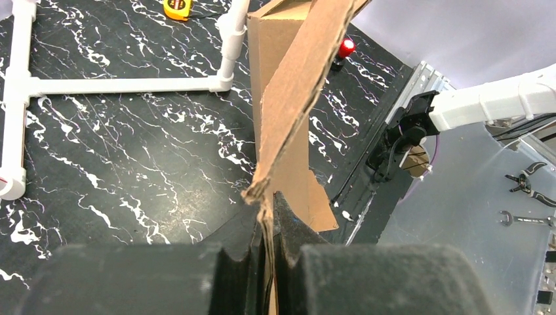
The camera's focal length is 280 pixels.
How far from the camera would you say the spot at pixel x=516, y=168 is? 29.9 inches.
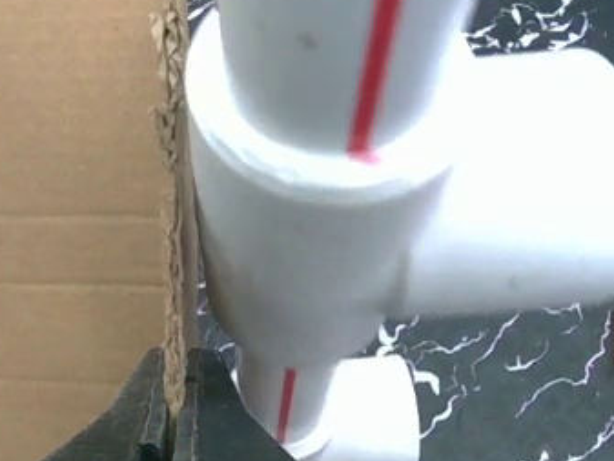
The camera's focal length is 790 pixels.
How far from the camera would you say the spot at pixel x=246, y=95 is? 3.3 inches.
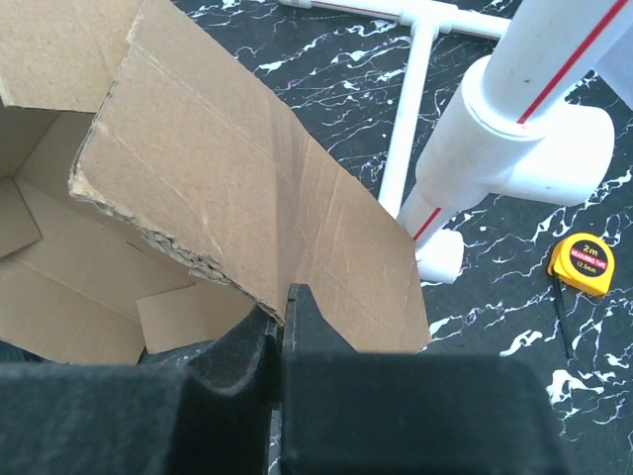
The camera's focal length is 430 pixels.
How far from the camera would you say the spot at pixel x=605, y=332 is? 17.3 inches.
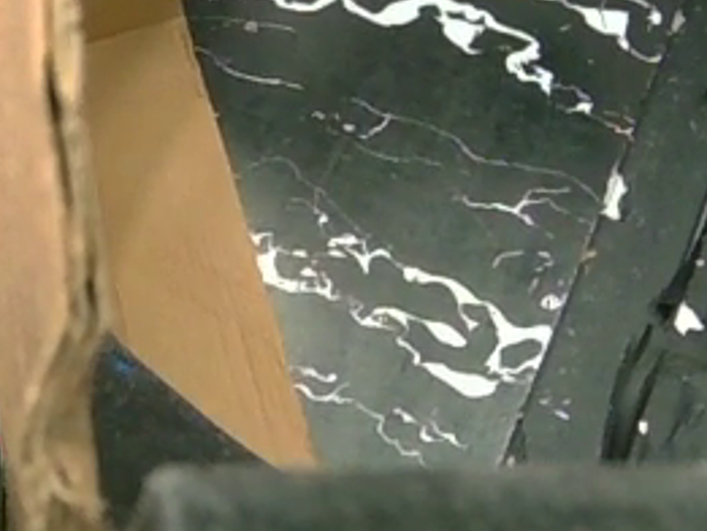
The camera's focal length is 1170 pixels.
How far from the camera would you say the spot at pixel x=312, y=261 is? 19.4 inches.
